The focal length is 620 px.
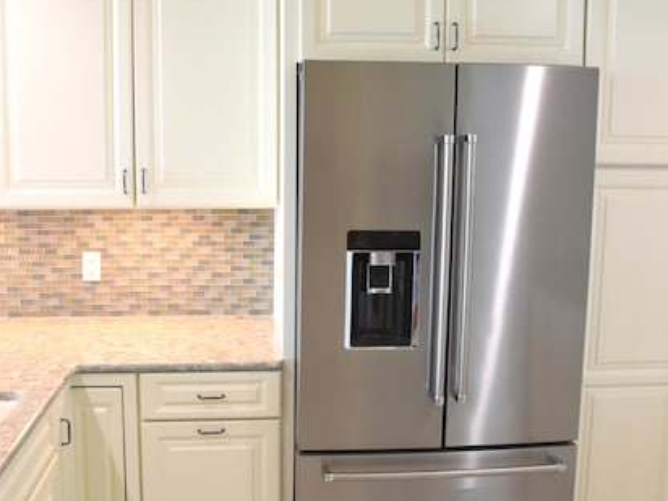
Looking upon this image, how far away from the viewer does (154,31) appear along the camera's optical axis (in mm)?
2076

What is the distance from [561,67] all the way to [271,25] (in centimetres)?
94

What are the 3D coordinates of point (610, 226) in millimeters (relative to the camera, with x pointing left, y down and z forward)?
(-914, -82, 2147)

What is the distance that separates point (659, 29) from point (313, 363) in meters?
1.57

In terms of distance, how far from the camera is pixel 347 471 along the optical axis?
6.33 ft

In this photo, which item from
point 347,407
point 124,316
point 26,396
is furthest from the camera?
point 124,316

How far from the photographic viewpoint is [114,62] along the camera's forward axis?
208 cm

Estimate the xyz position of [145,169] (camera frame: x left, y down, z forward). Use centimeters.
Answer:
(66, -28, 212)

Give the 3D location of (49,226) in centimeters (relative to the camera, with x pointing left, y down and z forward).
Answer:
(115, -10, 240)

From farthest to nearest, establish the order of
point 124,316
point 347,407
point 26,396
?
point 124,316
point 347,407
point 26,396

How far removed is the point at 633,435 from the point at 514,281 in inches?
30.9

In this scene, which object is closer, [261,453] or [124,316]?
[261,453]

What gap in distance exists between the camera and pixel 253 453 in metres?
2.01

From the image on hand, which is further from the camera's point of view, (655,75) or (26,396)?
(655,75)

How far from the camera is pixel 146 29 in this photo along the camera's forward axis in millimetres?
2072

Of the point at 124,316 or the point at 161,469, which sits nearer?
the point at 161,469

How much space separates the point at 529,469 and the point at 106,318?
1651mm

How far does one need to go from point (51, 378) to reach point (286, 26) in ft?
4.19

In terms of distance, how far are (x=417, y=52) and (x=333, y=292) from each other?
80 centimetres

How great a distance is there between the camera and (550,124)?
1922 mm

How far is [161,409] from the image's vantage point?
77.0 inches

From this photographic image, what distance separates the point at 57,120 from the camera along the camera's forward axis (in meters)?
2.08

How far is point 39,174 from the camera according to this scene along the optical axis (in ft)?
6.87
